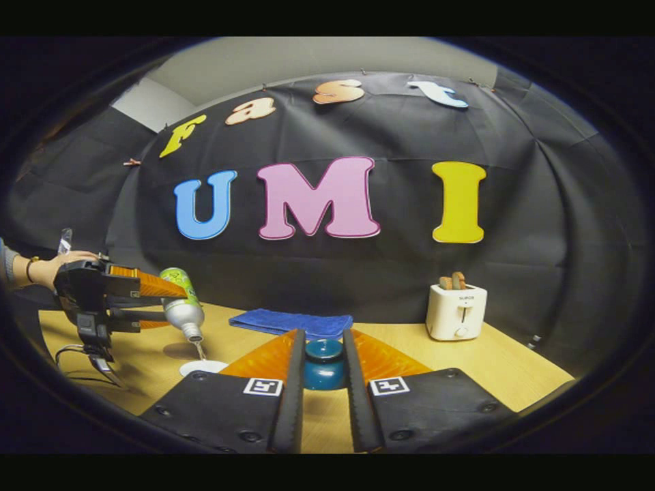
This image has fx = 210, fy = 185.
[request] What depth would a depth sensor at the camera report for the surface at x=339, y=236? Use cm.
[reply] 57.3 cm.
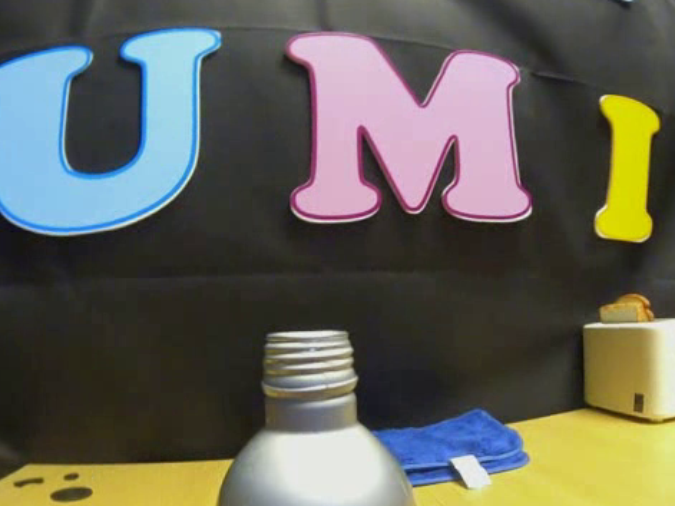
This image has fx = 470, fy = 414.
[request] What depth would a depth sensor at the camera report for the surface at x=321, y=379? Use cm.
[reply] 10.4 cm.
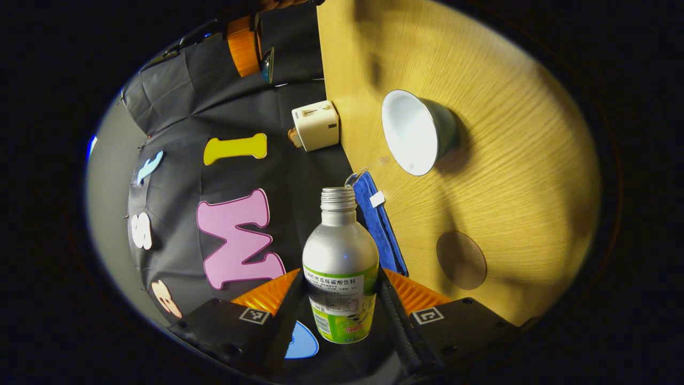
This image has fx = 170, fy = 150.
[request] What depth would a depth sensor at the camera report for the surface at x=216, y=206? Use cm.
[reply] 43.3 cm.
